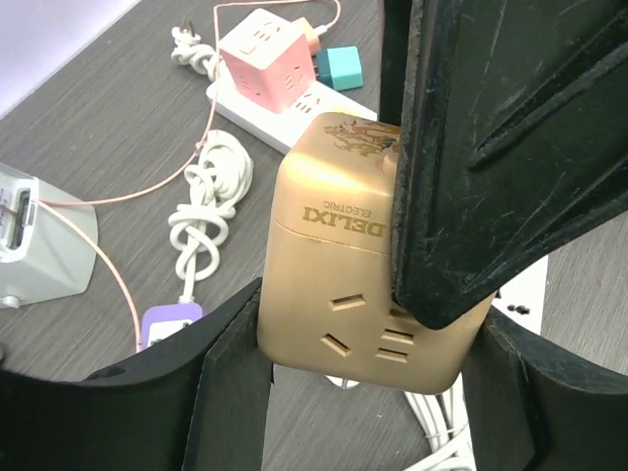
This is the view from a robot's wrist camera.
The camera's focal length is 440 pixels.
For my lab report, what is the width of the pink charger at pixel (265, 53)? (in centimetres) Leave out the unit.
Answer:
8.4
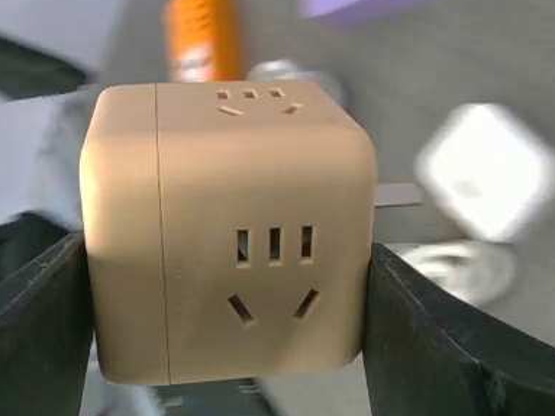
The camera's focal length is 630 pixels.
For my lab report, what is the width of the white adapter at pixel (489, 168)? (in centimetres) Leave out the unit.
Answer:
7.0
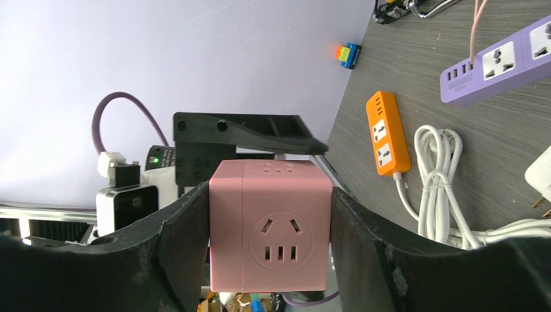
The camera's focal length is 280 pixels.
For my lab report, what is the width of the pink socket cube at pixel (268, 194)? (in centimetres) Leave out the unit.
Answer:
5.6
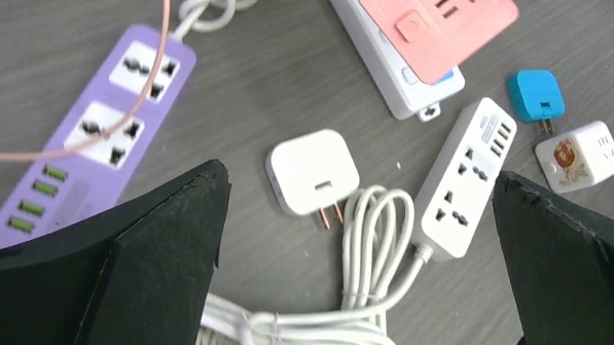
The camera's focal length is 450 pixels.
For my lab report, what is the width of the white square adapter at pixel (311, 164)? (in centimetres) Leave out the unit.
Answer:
6.7
